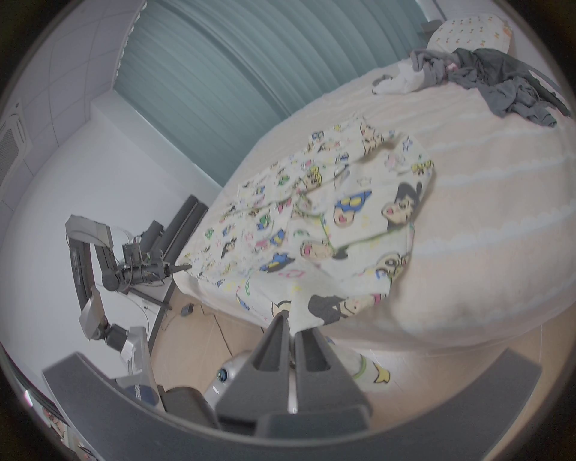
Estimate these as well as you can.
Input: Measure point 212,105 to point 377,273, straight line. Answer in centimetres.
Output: 216.8 centimeters.
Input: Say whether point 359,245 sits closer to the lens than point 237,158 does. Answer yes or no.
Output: Yes.
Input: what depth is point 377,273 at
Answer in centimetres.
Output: 11.5 centimeters.
